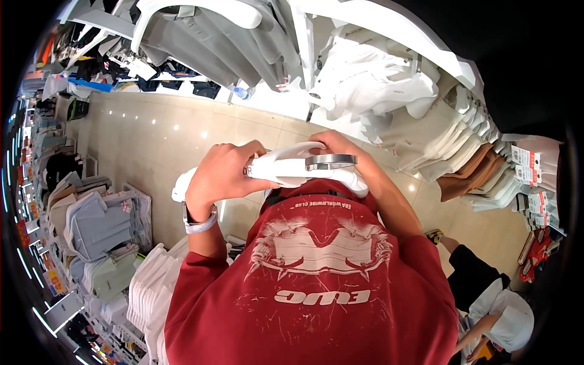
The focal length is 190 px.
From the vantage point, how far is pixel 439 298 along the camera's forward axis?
0.16 metres

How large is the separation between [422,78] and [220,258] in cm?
77.1

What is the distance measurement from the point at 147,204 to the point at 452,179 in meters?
2.53

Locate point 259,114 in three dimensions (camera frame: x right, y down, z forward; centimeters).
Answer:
(-23.9, -56.9, 138.5)

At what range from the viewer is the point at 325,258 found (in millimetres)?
239

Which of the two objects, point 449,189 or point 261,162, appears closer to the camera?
point 261,162

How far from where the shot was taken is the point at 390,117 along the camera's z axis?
114.6cm

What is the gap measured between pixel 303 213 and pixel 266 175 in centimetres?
10.9

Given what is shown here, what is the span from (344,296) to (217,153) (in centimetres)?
25.1

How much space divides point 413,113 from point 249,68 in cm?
73.7

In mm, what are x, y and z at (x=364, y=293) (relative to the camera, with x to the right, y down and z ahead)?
(91, 131, 186)

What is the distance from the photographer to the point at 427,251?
0.27m

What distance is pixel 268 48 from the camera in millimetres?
393

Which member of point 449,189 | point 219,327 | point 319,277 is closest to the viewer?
point 219,327

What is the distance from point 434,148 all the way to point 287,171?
0.54m

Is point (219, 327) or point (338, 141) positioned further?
point (338, 141)

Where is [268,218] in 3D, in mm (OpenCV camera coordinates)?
(-39, 59, 337)

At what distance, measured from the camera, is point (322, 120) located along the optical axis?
1.22 meters

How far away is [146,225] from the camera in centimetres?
163.2

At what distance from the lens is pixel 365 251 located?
0.842ft

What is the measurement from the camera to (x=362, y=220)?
324 mm

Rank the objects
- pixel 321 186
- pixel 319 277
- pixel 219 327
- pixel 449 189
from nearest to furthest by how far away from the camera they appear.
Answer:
pixel 219 327, pixel 319 277, pixel 321 186, pixel 449 189

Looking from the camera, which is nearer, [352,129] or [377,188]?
[377,188]
